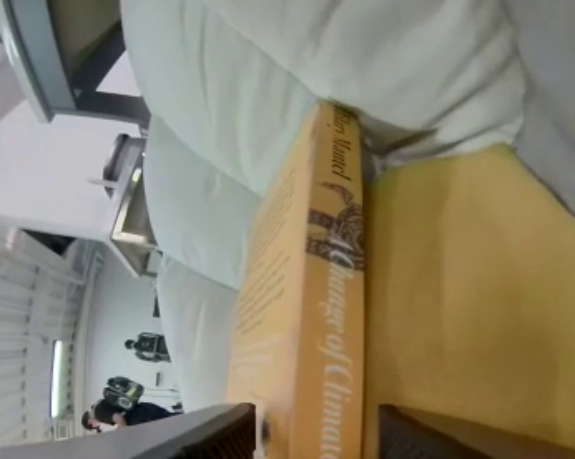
Give me the depth of pixel (228, 83). Reply in plain English.
It's roughly 0.203 m from the lens.
what is distance of the book @ (316, 355) to the camera
Reply in plain English.
0.078 m from the camera.
Distance of pixel (167, 125) from the lens? Reply in plain English.
The depth is 0.345 m.
Of pixel (183, 115) and pixel (138, 256), which has the smaller depth? Reply in plain English.
Pixel (183, 115), by the look of it.
Camera distance of pixel (437, 198)? Reply in plain English.
0.115 m.
Tell me how far it is between the book @ (316, 355) and pixel (167, 125). Reply in plain English.
Somewhere around 0.377 m.
